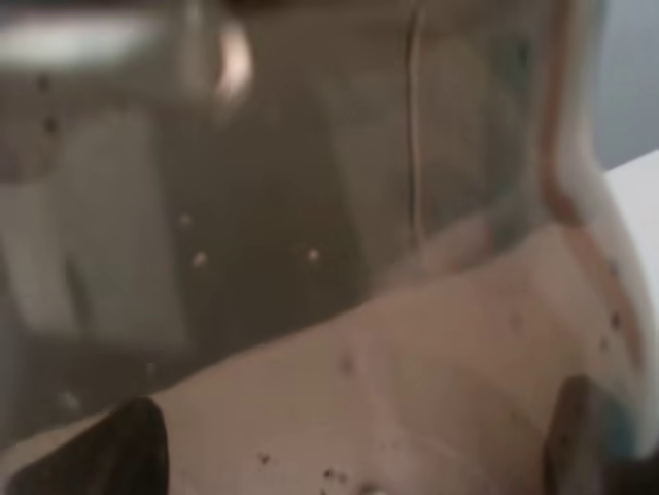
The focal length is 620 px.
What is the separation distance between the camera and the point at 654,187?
360 mm

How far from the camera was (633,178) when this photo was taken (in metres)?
0.368

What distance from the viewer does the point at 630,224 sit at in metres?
0.333

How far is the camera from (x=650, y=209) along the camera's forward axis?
13.52 inches

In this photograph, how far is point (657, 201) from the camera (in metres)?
0.349
